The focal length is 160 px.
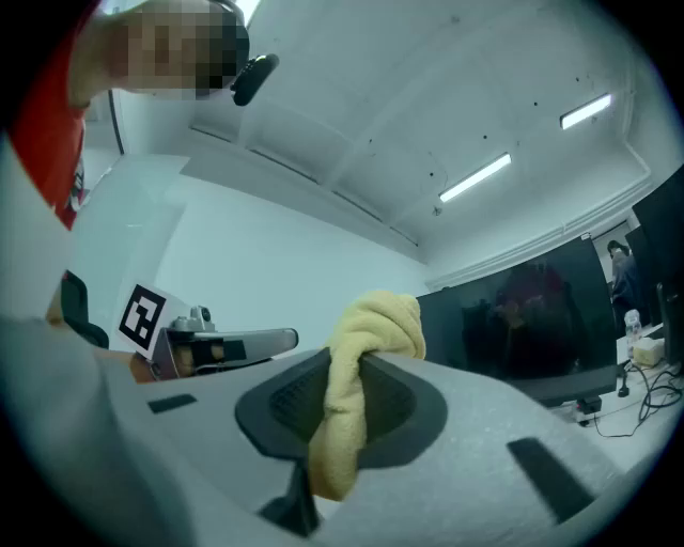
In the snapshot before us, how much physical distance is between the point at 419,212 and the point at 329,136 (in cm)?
236.0

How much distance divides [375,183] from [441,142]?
1.315 meters

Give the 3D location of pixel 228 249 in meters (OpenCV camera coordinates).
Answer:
(-1.075, -0.198, 1.325)

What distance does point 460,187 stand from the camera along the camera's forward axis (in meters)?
1.904

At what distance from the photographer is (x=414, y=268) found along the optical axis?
3222 millimetres

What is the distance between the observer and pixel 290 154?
2.294 meters

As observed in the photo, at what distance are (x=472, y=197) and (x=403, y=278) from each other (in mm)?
2234

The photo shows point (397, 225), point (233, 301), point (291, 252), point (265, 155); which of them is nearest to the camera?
point (233, 301)

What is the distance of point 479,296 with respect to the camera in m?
0.407

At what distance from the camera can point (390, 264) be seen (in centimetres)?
275.3

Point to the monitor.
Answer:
[534,321]

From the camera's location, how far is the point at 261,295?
1374 millimetres

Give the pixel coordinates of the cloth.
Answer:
(344, 376)

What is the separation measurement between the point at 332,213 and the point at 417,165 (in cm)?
168.1

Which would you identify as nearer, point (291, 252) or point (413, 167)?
point (291, 252)

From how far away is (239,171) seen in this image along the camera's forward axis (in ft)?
6.412

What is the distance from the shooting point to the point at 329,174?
8.045 ft

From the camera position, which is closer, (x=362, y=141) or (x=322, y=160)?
(x=362, y=141)

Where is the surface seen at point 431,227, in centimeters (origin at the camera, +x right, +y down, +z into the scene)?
(218.0, -106.6, 357.9)
